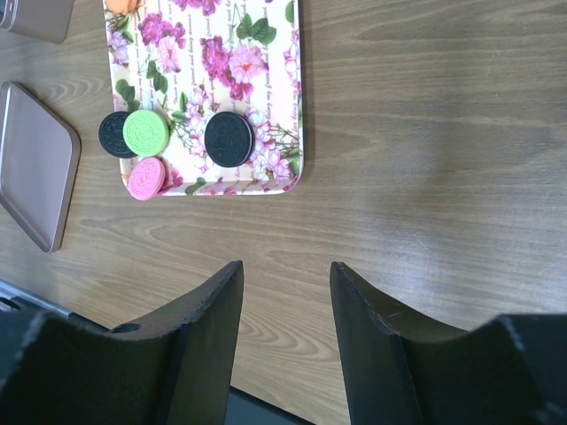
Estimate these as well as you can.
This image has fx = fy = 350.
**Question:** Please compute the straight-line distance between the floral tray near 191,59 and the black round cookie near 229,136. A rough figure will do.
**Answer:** It comes to 9 centimetres.

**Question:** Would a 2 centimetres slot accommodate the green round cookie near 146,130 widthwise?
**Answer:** No

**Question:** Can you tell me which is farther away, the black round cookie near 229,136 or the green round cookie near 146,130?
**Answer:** The green round cookie is the more distant one.

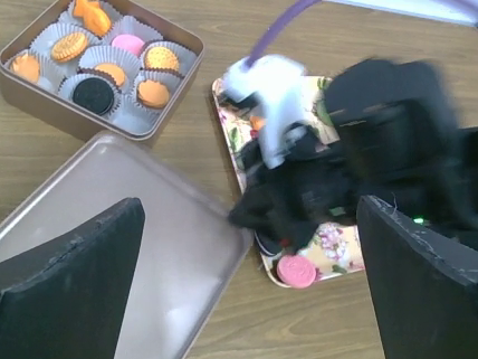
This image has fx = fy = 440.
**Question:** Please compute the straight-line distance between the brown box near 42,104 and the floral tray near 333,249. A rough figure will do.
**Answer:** It comes to 38 centimetres.

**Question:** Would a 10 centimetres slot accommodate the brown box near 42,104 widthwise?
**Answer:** No

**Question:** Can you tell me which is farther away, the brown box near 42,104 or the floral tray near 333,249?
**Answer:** The floral tray is the more distant one.

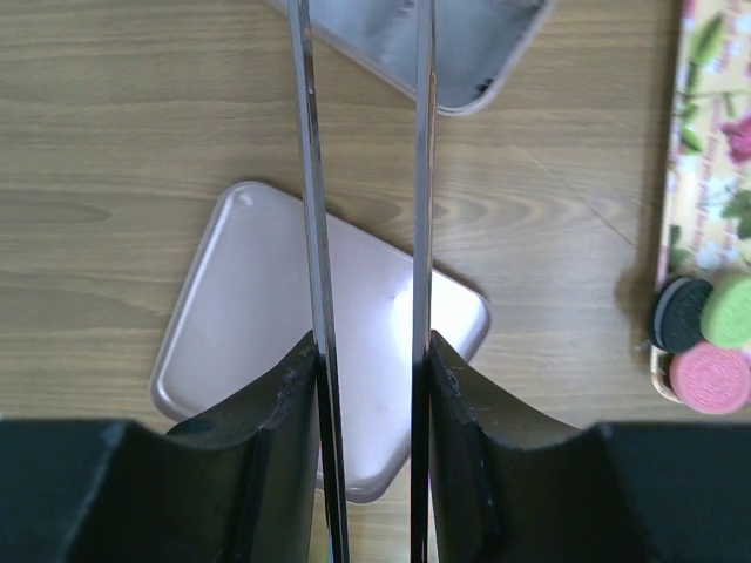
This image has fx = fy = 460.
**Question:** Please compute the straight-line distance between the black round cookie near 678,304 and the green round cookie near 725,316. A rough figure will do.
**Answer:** It comes to 3 centimetres.

